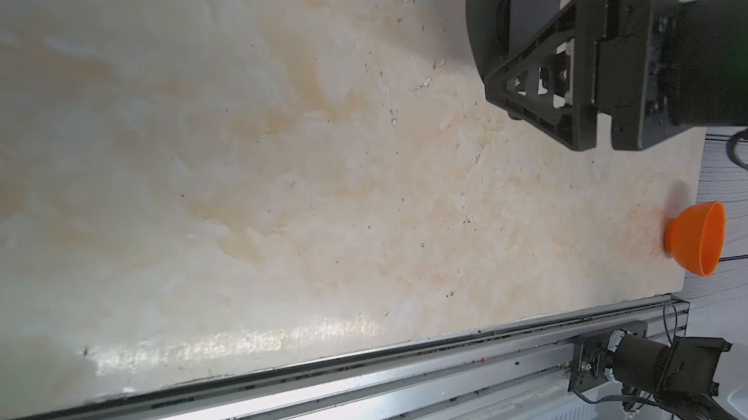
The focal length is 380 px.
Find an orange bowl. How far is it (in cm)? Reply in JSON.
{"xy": [692, 232], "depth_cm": 57.8}
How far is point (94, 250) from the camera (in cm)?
18.2
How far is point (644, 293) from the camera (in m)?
0.589
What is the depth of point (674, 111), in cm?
17.4
